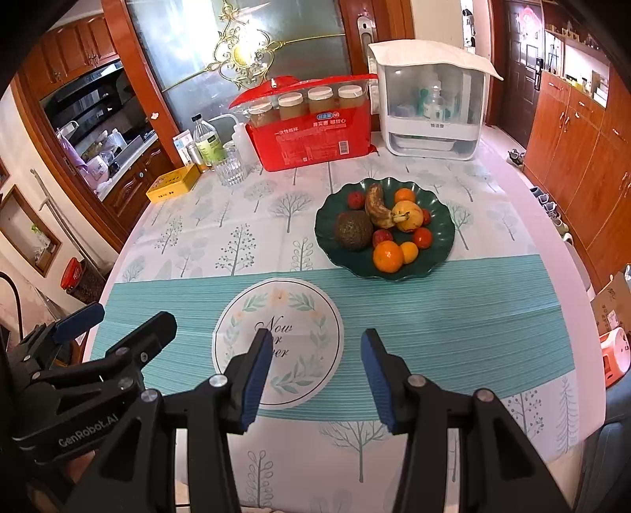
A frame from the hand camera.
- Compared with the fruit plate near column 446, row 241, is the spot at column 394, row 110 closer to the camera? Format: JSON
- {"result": false}
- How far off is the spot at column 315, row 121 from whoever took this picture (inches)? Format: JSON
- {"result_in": 18.3}
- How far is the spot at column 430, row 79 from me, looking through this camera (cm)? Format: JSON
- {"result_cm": 36.3}
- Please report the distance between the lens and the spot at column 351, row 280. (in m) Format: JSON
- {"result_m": 0.369}
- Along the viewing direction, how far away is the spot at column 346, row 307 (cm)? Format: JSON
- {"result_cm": 34.5}
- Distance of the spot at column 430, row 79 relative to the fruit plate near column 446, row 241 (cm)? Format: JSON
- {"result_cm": 38.0}
